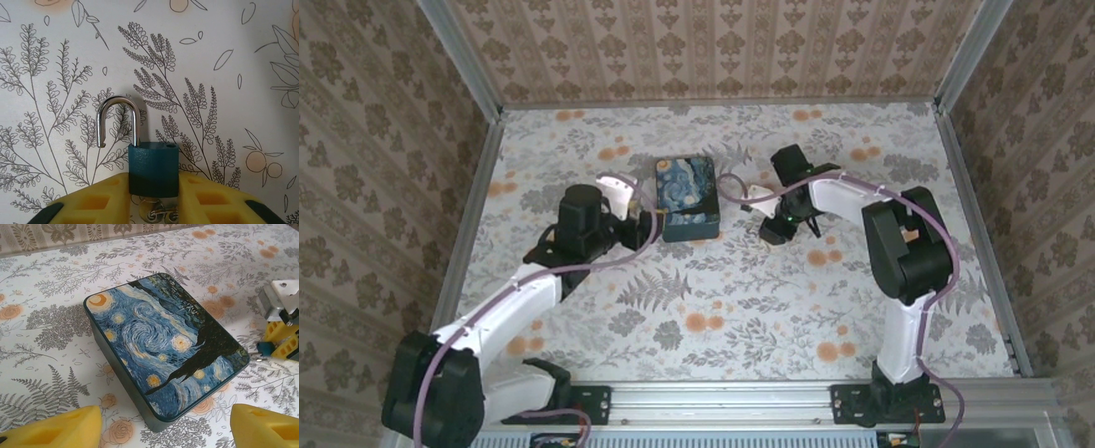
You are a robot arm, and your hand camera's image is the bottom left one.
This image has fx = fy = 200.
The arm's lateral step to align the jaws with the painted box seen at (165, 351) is 0.3 centimetres right.
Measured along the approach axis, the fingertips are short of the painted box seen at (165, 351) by 11.7 centimetres.
